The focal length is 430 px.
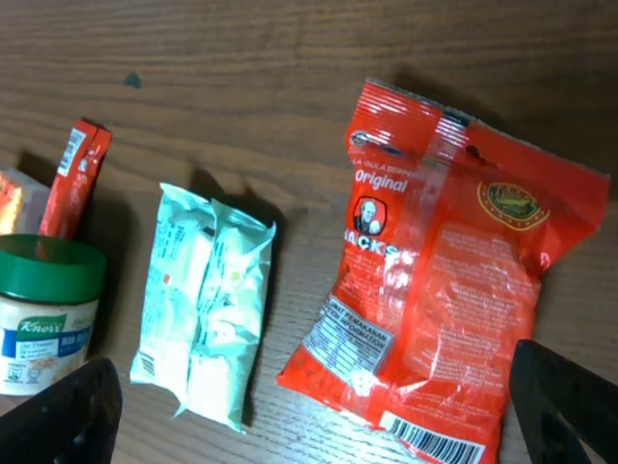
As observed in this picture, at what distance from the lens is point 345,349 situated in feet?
0.630

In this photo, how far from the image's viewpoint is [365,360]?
0.187m

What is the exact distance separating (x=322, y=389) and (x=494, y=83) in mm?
166

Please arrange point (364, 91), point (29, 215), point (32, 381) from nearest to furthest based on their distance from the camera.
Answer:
point (364, 91) → point (32, 381) → point (29, 215)

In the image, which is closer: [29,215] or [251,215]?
[251,215]

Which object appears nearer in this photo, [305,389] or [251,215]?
[305,389]

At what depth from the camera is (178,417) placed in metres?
0.267

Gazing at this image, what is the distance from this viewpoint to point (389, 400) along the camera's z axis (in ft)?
0.598

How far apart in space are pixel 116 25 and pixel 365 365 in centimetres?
27.8

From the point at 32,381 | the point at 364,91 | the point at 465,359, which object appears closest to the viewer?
the point at 465,359

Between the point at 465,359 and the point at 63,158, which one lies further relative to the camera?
the point at 63,158

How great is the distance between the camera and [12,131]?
332 millimetres

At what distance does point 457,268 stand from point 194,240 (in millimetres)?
135

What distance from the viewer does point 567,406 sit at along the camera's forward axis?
7.6 centimetres

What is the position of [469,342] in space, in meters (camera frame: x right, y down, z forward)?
(0.063, 0.043, 0.169)

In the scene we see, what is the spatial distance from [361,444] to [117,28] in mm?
307

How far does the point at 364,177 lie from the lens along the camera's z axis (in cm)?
19.0

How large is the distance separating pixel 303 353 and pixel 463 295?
0.082m

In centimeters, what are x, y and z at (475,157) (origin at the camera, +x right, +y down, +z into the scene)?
(7.3, -3.3, 18.9)

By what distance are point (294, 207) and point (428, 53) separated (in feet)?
0.346

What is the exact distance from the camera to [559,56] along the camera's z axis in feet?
0.632

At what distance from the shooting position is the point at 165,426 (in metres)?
0.271

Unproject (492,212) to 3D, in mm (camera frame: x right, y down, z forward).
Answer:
(73, -8, 170)
